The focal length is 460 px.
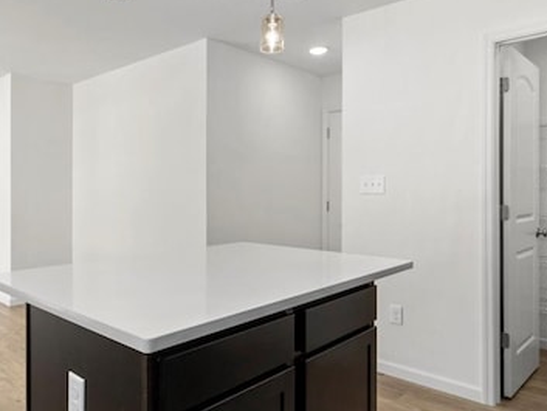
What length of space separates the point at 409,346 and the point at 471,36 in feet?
6.43

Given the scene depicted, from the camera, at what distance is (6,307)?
15.1 feet

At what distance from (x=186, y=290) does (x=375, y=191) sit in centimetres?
215

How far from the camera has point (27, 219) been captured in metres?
4.94

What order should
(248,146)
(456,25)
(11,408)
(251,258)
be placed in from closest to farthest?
(251,258) < (11,408) < (456,25) < (248,146)

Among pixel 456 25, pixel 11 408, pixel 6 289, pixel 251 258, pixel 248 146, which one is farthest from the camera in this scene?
pixel 248 146

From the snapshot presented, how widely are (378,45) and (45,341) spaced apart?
283 centimetres

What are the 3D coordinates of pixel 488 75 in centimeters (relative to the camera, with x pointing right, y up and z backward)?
(122, 75, -285)

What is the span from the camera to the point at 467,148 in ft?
9.63

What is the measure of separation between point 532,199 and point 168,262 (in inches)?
102

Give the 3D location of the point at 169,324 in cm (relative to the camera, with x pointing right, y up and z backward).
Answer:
(-24, -27, -105)

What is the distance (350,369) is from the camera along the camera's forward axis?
1.73 metres

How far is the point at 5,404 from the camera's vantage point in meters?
2.55

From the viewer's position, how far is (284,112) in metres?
4.58

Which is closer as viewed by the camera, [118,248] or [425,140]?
[425,140]

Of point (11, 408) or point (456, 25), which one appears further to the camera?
point (456, 25)

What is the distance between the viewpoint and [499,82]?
290cm

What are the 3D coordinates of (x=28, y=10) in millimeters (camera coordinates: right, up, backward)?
(-1701, 1359, -2999)

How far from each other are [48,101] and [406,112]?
4031 millimetres

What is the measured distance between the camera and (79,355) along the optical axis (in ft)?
3.98

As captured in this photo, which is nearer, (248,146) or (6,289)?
(6,289)

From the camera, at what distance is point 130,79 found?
4.53 meters

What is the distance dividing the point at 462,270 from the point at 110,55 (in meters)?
3.40
